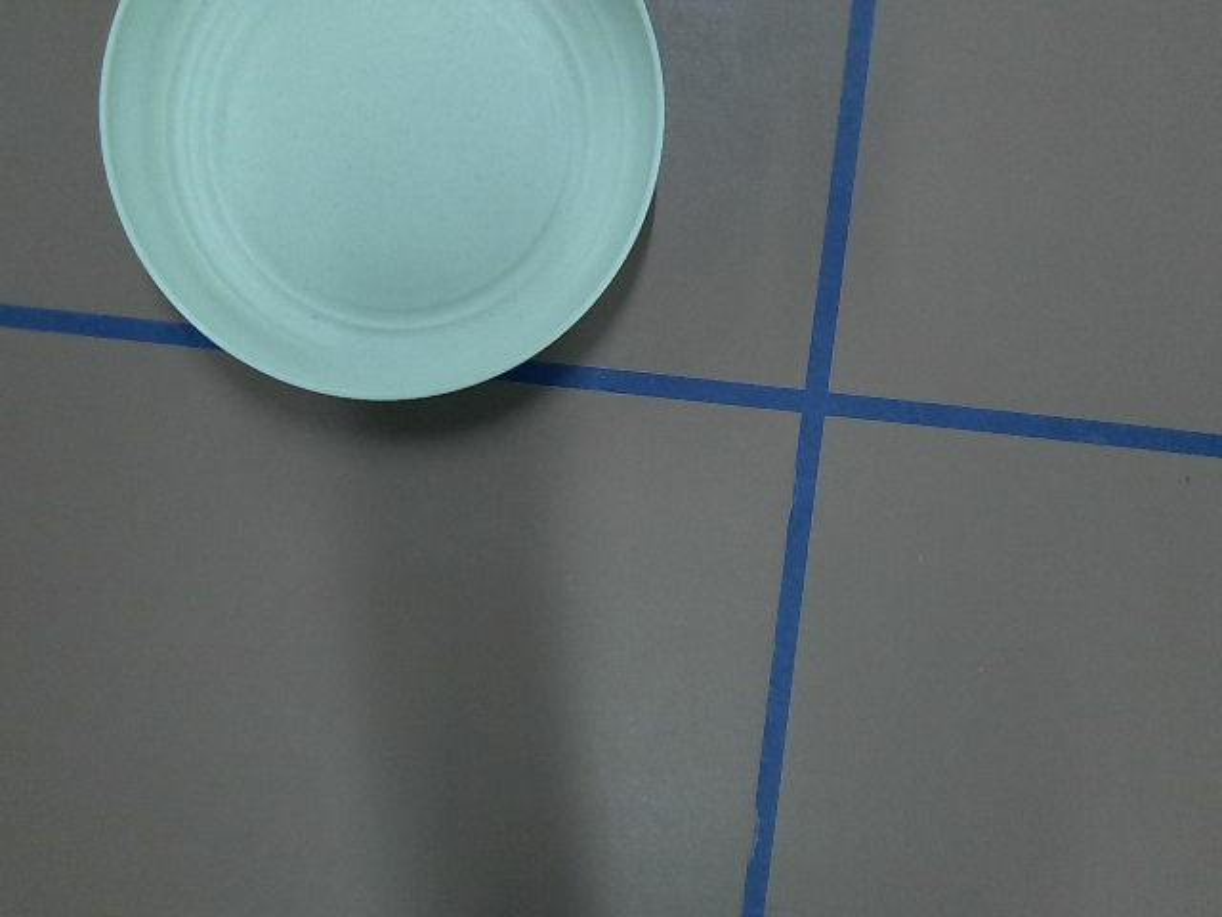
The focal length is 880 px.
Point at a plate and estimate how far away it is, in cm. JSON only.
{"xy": [384, 195], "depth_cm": 37.9}
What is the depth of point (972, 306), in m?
0.38
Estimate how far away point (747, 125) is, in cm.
38.1
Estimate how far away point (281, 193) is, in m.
0.38
